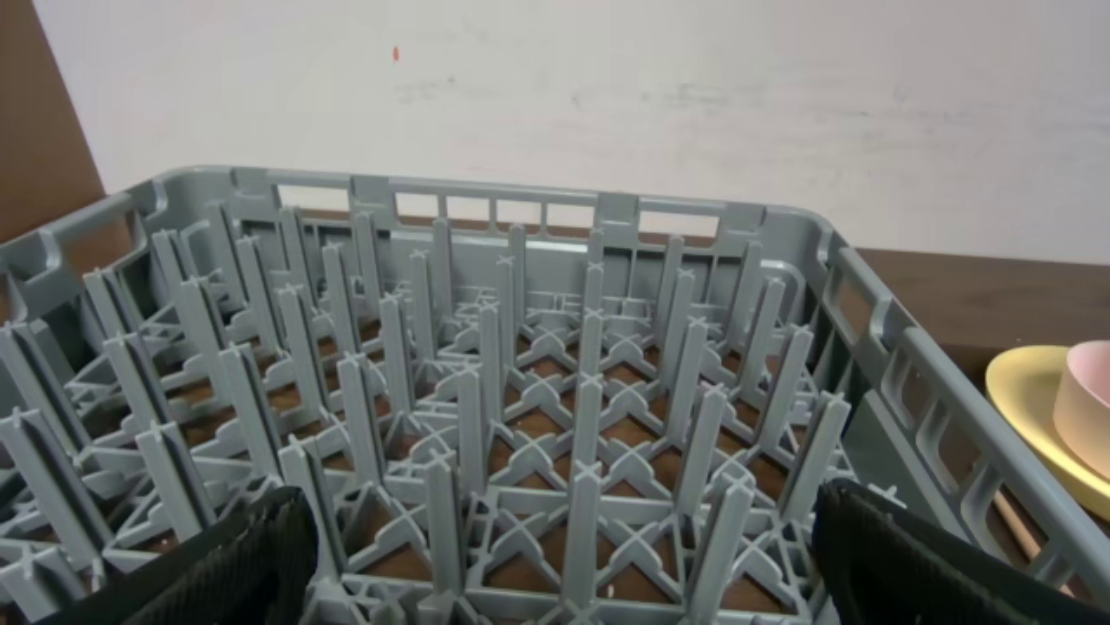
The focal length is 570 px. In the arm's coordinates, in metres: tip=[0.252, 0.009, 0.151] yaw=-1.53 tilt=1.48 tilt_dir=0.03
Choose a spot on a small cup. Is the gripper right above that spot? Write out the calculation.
Small cup: at (1081, 414)
Spot straight below the gripper: below the picture
Gap right in the picture ≈ 0.319 m
Gap up in the picture ≈ 0.187 m
Picture right, in the arm's axes = (cos(yaw), sin(yaw)) = (cos(-1.53), sin(-1.53)) = (0.041, -0.999)
Picture up, in the arm's axes = (-sin(yaw), cos(yaw)) = (0.999, 0.041)
Move = gap right × picture right + gap up × picture up = 0.319 × (0.041, -0.999) + 0.187 × (0.999, 0.041) = (0.200, -0.311) m
Goal = tip + move = (0.252, 0.009) + (0.200, -0.311) = (0.452, -0.302) m
Length of the move = √(0.200² + (-0.311)²) = 0.370 m
Lined up (within 0.02 m)? 0.370 ≥ 0.02, so no
